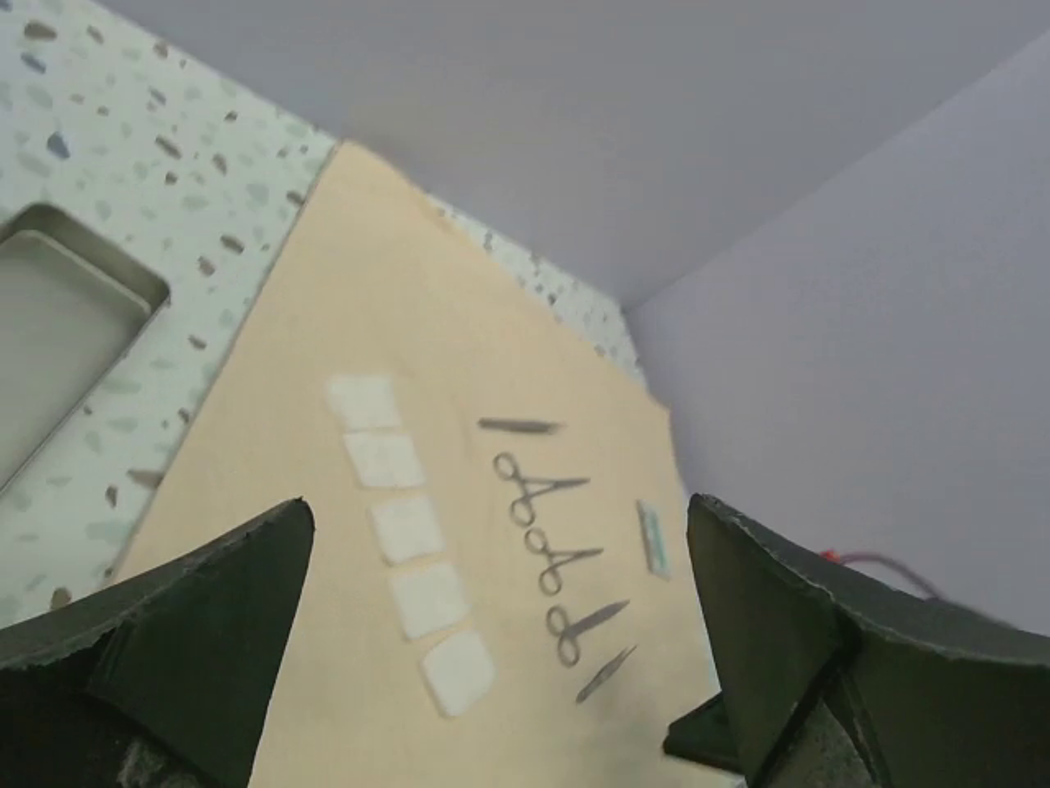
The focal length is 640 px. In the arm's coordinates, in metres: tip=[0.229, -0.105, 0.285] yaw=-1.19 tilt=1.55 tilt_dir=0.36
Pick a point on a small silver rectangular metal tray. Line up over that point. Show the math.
Small silver rectangular metal tray: pixel (77, 299)
Going straight down, the gripper lands at: (89, 720)
Gap right in the image ≈ -0.095 m
Gap up in the image ≈ 0.222 m
Image right, in the arm's axes = (cos(yaw), sin(yaw)) = (cos(-1.19), sin(-1.19)) = (0.372, -0.928)
Image up, in the arm's axes = (-sin(yaw), cos(yaw)) = (0.928, 0.372)
Move = gap right × image right + gap up × image up = -0.095 × (0.372, -0.928) + 0.222 × (0.928, 0.372) = (0.171, 0.171) m
Target = tip + move = (0.229, -0.105) + (0.171, 0.171) = (0.400, 0.066) m
Distance to move = √(0.171² + 0.171²) = 0.242 m
Lined up before moving (within 0.02 m)? 0.242 ≥ 0.02, so no
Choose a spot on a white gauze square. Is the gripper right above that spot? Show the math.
White gauze square: pixel (429, 595)
Going straight down, the gripper lands at: (89, 720)
Gap right in the image ≈ 0.191 m
Gap up in the image ≈ 0.120 m
Image right, in the arm's axes = (cos(yaw), sin(yaw)) = (cos(-1.19), sin(-1.19)) = (0.372, -0.928)
Image up, in the arm's axes = (-sin(yaw), cos(yaw)) = (0.928, 0.372)
Move = gap right × image right + gap up × image up = 0.191 × (0.372, -0.928) + 0.120 × (0.928, 0.372) = (0.182, -0.133) m
Target = tip + move = (0.229, -0.105) + (0.182, -0.133) = (0.411, -0.238) m
Distance to move = √(0.182² + (-0.133)²) = 0.225 m
Lined up (within 0.02 m)? 0.225 ≥ 0.02, so no
